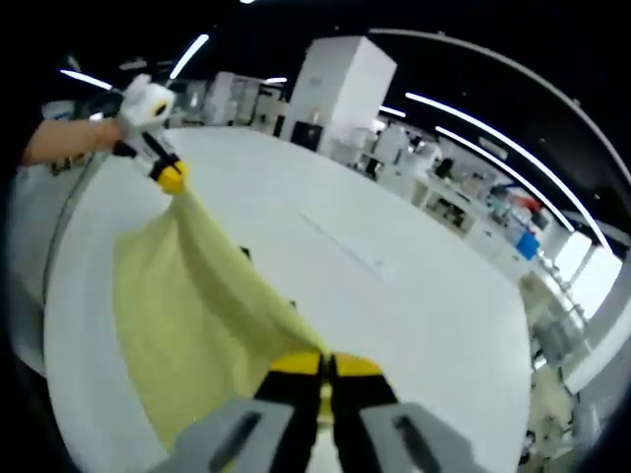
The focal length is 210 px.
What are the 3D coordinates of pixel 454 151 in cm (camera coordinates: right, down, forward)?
(351.9, -273.6, 423.9)

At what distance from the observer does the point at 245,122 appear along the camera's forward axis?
4.611 meters

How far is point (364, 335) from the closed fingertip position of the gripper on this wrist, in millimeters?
143

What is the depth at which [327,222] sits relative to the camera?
472 mm

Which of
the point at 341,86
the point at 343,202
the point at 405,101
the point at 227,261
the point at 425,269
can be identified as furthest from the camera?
the point at 405,101

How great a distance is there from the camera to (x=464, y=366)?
240 millimetres

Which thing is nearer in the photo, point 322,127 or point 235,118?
point 322,127

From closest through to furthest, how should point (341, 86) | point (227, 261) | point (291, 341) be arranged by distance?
1. point (291, 341)
2. point (227, 261)
3. point (341, 86)

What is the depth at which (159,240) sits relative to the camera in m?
0.203

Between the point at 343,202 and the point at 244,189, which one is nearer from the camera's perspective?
the point at 244,189

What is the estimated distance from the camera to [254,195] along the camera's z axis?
1.535 ft

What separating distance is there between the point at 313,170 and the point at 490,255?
1.930 metres

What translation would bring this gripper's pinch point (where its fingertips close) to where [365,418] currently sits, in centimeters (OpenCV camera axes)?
(0.2, -0.3, -7.8)

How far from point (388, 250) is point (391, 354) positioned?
10.23 inches

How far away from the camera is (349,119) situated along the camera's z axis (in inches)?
97.88

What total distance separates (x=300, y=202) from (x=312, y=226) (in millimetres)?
112

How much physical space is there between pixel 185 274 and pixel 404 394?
28.6cm

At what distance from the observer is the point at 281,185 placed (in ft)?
1.857

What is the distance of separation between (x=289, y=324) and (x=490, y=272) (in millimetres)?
795

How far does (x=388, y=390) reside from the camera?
67mm

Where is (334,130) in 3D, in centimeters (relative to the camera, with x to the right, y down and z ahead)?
(16.5, -165.9, 244.5)

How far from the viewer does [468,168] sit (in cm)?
411.7

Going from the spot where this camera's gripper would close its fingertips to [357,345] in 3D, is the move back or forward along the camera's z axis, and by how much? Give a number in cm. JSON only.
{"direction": "forward", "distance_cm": 11.1}

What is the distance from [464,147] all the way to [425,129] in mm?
1210

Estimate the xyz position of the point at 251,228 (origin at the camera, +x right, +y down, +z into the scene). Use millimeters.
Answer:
(-129, -46, 363)

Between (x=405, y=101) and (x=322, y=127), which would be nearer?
(x=322, y=127)

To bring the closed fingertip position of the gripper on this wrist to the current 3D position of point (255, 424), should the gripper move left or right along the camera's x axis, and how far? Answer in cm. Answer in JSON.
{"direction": "left", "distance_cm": 3.2}
